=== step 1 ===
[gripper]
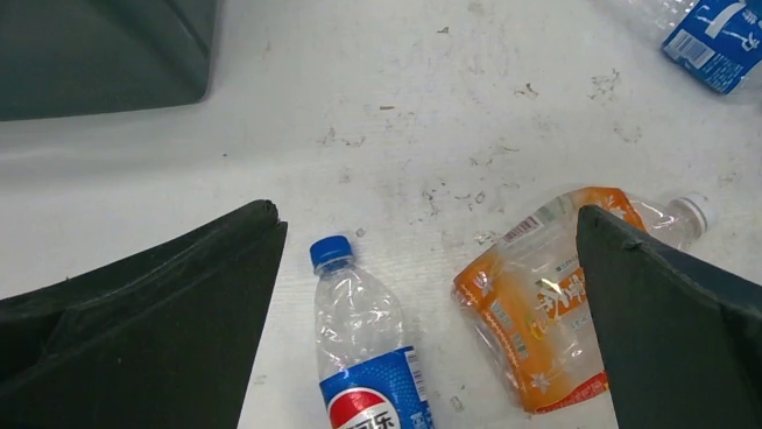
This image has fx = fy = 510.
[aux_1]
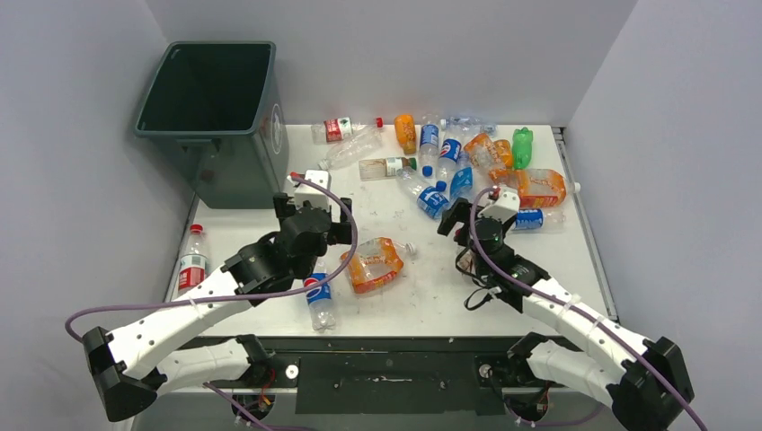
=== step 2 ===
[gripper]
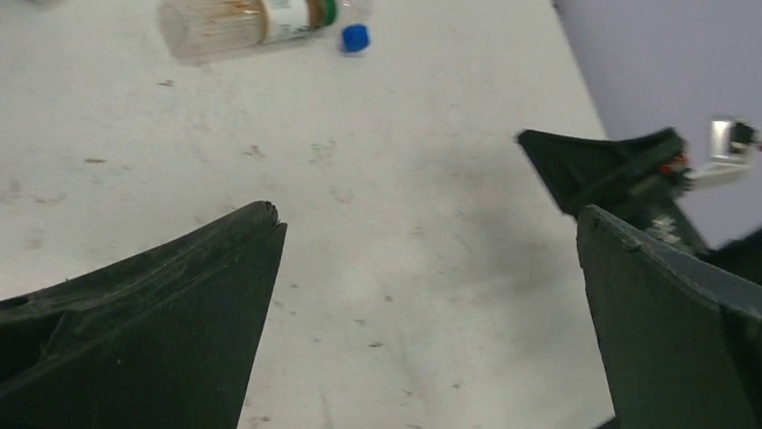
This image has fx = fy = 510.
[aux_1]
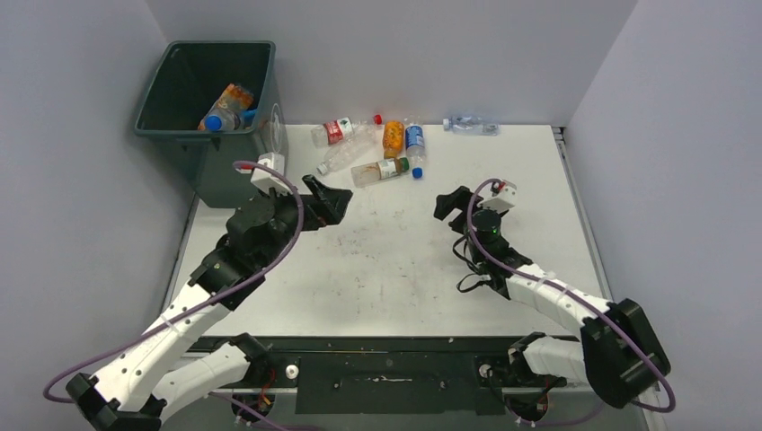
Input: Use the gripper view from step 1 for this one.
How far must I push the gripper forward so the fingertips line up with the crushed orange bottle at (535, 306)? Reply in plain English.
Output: Estimated 4.7 centimeters.
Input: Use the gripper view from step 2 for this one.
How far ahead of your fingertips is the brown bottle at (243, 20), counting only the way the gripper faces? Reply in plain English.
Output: The brown bottle at (243, 20): 30.3 centimeters.
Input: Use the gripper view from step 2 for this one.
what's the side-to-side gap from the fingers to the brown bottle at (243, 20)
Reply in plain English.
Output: Looks like 18.1 centimeters left.
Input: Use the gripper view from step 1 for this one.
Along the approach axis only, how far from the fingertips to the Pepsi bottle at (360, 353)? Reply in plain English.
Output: About 2.6 centimeters, forward only.
